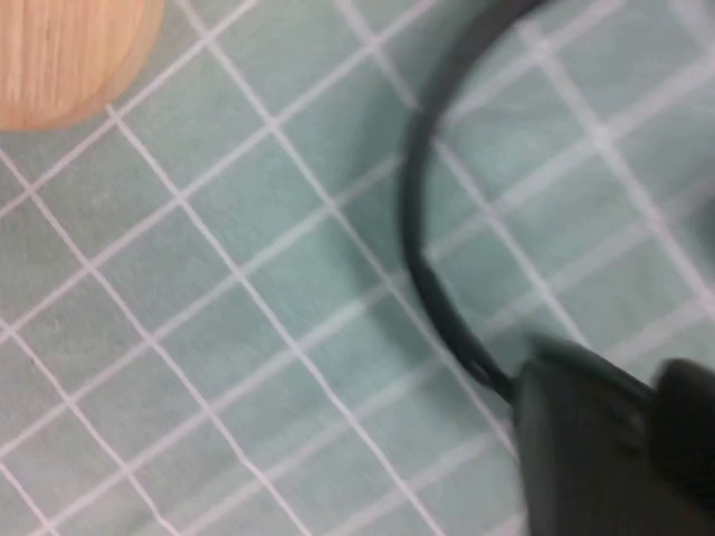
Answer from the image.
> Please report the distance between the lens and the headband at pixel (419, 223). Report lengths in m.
approx. 0.26 m
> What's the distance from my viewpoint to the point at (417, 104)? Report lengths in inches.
approx. 10 in
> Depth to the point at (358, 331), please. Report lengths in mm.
approx. 271 mm
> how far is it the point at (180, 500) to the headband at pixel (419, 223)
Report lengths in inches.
approx. 6 in
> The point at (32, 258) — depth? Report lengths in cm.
approx. 28 cm
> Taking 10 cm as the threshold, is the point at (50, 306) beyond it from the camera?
yes
